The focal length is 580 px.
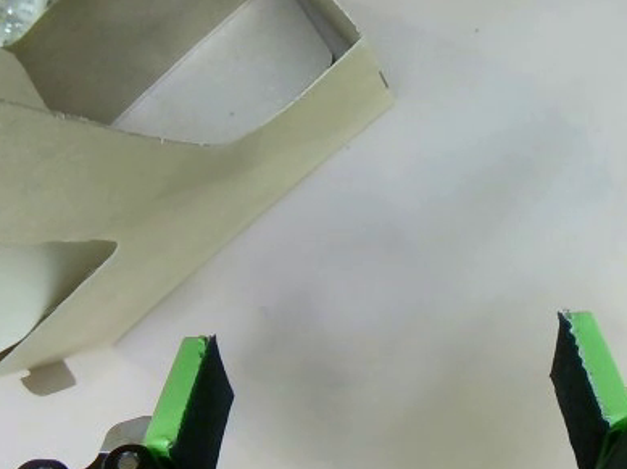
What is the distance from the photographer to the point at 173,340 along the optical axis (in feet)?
0.88

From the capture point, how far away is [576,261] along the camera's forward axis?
0.729 ft

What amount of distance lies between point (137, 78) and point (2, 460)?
0.777ft

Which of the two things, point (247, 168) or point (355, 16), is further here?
point (355, 16)

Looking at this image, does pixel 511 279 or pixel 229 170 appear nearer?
pixel 229 170

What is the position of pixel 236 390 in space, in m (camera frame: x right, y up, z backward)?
(-0.036, -0.071, -0.260)

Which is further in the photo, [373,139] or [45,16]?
[373,139]

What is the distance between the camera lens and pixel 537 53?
225mm

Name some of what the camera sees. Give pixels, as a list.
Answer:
- brown cardboard carrier [73,195]

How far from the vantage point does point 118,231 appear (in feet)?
0.57

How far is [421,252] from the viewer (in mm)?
239

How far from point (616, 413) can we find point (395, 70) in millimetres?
182

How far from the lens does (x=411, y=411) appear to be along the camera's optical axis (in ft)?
0.79

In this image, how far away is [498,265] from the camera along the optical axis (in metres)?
0.23

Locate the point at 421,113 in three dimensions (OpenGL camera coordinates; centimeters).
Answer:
(4.5, 5.1, -23.8)

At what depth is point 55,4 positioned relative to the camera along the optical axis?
187mm

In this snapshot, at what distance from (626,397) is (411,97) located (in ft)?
0.56

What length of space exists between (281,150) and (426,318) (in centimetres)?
9.3
